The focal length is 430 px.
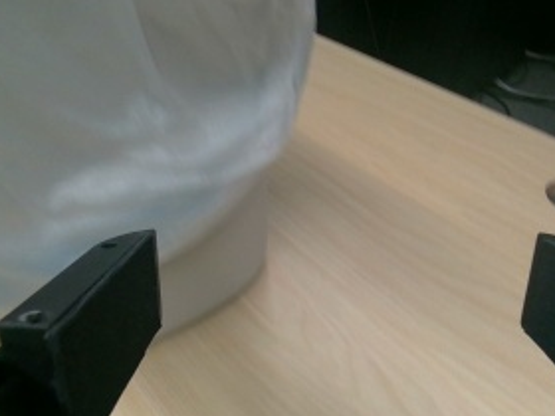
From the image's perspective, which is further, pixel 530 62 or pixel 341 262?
pixel 530 62

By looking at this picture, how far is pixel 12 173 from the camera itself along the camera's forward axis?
152mm

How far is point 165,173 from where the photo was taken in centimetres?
17.6

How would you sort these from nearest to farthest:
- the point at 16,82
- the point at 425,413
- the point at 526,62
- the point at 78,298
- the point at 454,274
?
the point at 78,298, the point at 16,82, the point at 425,413, the point at 454,274, the point at 526,62

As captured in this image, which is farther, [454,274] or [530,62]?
[530,62]

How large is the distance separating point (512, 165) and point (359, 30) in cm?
140.9

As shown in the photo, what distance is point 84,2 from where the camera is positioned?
131mm

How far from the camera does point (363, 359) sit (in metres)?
0.273

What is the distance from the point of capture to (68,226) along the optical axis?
173mm

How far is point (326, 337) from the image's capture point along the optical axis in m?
0.285

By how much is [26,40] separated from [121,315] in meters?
0.098

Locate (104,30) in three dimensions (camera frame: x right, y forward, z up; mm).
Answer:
(-54, 139, 56)

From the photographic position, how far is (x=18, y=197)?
159 mm

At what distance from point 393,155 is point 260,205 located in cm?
19.9

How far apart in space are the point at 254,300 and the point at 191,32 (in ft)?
0.652

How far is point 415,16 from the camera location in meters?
1.565

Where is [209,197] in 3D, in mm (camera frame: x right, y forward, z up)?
(-30, 191, 5)
